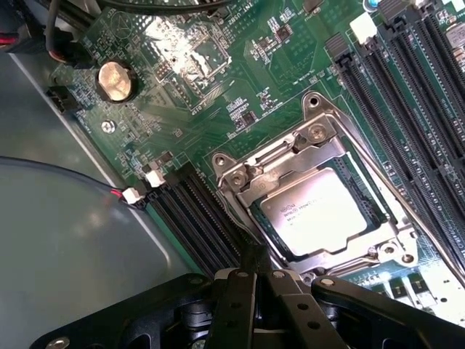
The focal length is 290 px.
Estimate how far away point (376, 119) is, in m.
0.125
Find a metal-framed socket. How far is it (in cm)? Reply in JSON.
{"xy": [240, 174], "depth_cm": 14.9}
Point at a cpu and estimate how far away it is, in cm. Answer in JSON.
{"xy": [320, 210], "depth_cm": 14.3}
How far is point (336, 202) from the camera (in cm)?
14.0
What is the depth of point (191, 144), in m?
0.158
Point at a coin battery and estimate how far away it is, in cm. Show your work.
Pixel: (116, 81)
Edges: (104, 64), (128, 97)
Span in pixels = √((128 − 104)² + (97 − 64)²) = 41 px
Real span ≈ 2.0 cm
Distance = focal length × real span / span in pixels = 290 × 2.0 / 41 = 14.1 cm
